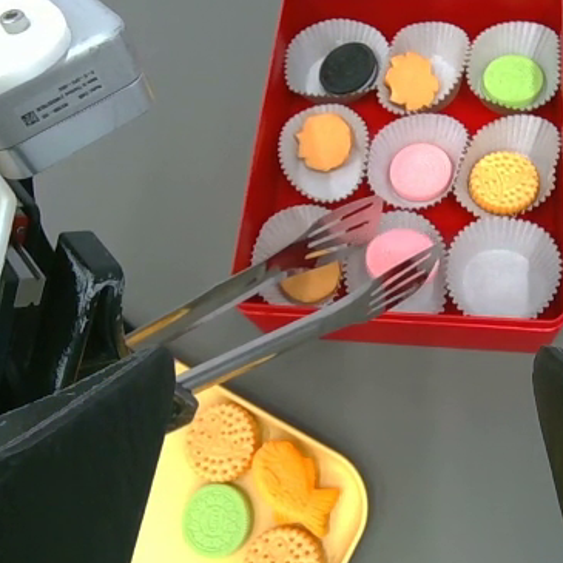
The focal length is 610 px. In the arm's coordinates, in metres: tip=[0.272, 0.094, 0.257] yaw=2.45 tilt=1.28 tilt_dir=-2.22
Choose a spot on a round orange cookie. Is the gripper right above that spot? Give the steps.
Round orange cookie: at (283, 560)
Where the gripper would land: (412, 466)
Gap right in the picture: about -0.077 m
Gap up in the picture: about -0.055 m
Picture right, in the arm's axes = (cos(yaw), sin(yaw)) = (cos(2.45), sin(2.45)) = (-0.770, 0.638)
Picture up, in the arm's axes = (-sin(yaw), cos(yaw)) = (-0.638, -0.770)
Move = gap right * picture right + gap up * picture up = -0.077 * (-0.770, 0.638) + (-0.055) * (-0.638, -0.770) = (0.094, -0.007) m
New position = tip + move = (0.272, 0.094) + (0.094, -0.007) = (0.366, 0.087) m
Length of the move = sqrt(0.094^2 + (-0.007)^2) = 0.094 m
Lined up (within 0.02 m)? 0.094 >= 0.02, so no
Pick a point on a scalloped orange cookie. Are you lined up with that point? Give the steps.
Scalloped orange cookie: at (221, 434)
Where the gripper would land: (412, 466)
Gap right in the picture: about -0.121 m
Gap up in the picture: about 0.019 m
Picture right, in the arm's axes = (cos(yaw), sin(yaw)) = (cos(2.45), sin(2.45)) = (-0.770, 0.638)
Picture up, in the arm's axes = (-sin(yaw), cos(yaw)) = (-0.638, -0.770)
Move = gap right * picture right + gap up * picture up = -0.121 * (-0.770, 0.638) + 0.019 * (-0.638, -0.770) = (0.081, -0.092) m
New position = tip + move = (0.272, 0.094) + (0.081, -0.092) = (0.353, 0.002) m
Length of the move = sqrt(0.081^2 + (-0.092)^2) = 0.123 m
Lined up (within 0.02 m)? 0.123 >= 0.02, so no
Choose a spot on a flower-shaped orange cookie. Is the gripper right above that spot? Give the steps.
Flower-shaped orange cookie: at (414, 85)
Where the gripper would land: (412, 466)
Gap right in the picture: about 0.010 m
Gap up in the picture: about 0.268 m
Picture right, in the arm's axes = (cos(yaw), sin(yaw)) = (cos(2.45), sin(2.45)) = (-0.770, 0.638)
Picture up, in the arm's axes = (-sin(yaw), cos(yaw)) = (-0.638, -0.770)
Move = gap right * picture right + gap up * picture up = 0.010 * (-0.770, 0.638) + 0.268 * (-0.638, -0.770) = (-0.179, -0.200) m
New position = tip + move = (0.272, 0.094) + (-0.179, -0.200) = (0.093, -0.106) m
Length of the move = sqrt((-0.179)^2 + (-0.200)^2) = 0.268 m
Lined up (within 0.02 m)? 0.268 >= 0.02, so no
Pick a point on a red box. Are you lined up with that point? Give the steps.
Red box: at (475, 5)
Where the gripper would land: (412, 466)
Gap right in the picture: about 0.058 m
Gap up in the picture: about 0.318 m
Picture right, in the arm's axes = (cos(yaw), sin(yaw)) = (cos(2.45), sin(2.45)) = (-0.770, 0.638)
Picture up, in the arm's axes = (-sin(yaw), cos(yaw)) = (-0.638, -0.770)
Move = gap right * picture right + gap up * picture up = 0.058 * (-0.770, 0.638) + 0.318 * (-0.638, -0.770) = (-0.248, -0.208) m
New position = tip + move = (0.272, 0.094) + (-0.248, -0.208) = (0.024, -0.114) m
Length of the move = sqrt((-0.248)^2 + (-0.208)^2) = 0.324 m
Lined up (within 0.02 m)? 0.324 >= 0.02, so no
